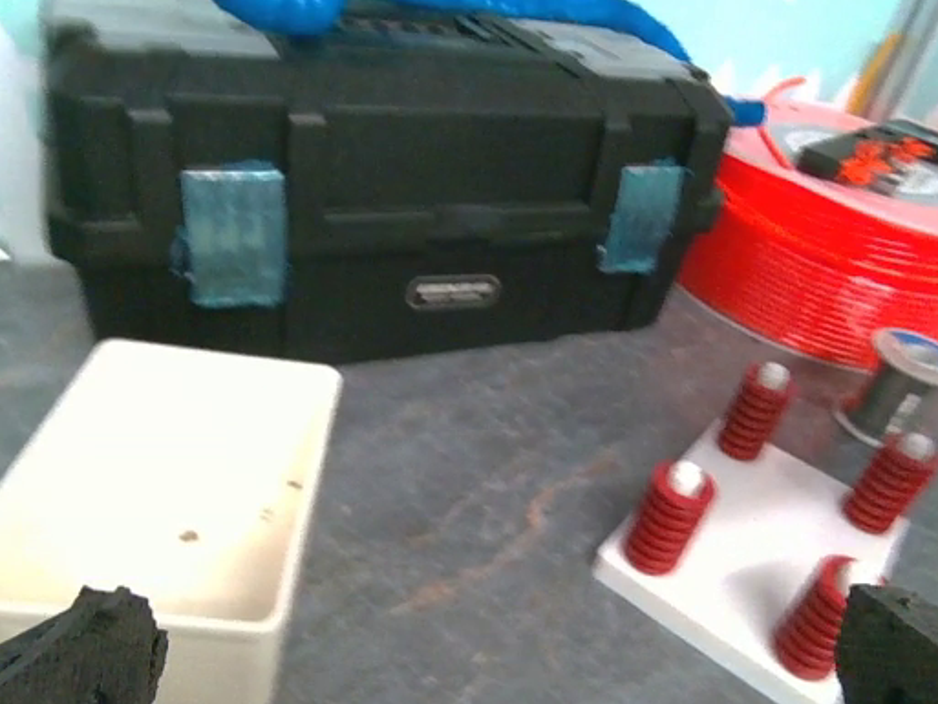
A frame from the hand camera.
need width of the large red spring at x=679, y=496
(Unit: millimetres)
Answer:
28 millimetres
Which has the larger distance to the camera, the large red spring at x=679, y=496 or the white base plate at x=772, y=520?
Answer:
The white base plate
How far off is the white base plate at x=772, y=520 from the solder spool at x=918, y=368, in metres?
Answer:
0.168 metres
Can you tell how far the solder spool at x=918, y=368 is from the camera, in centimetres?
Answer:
46.4 centimetres
